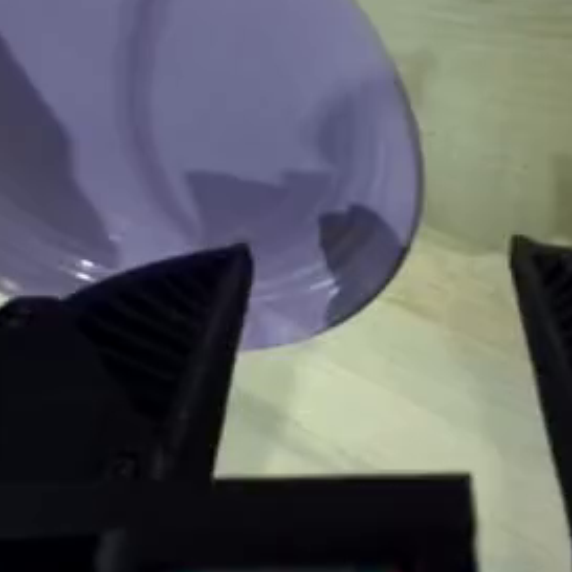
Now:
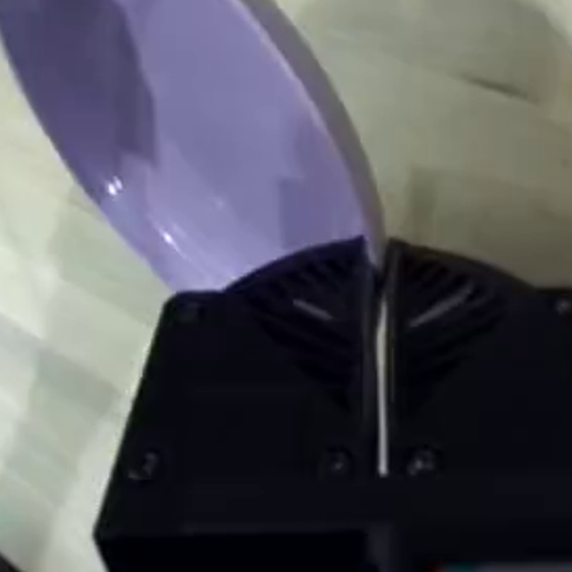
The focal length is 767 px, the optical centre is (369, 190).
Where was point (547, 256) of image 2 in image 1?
out of view
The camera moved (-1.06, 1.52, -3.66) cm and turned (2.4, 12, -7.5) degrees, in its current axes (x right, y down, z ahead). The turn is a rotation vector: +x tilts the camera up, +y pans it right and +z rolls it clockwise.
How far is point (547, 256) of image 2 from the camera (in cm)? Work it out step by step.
In image 1: out of view, so can't triangulate
Depth by eye ≈ 32.9 cm
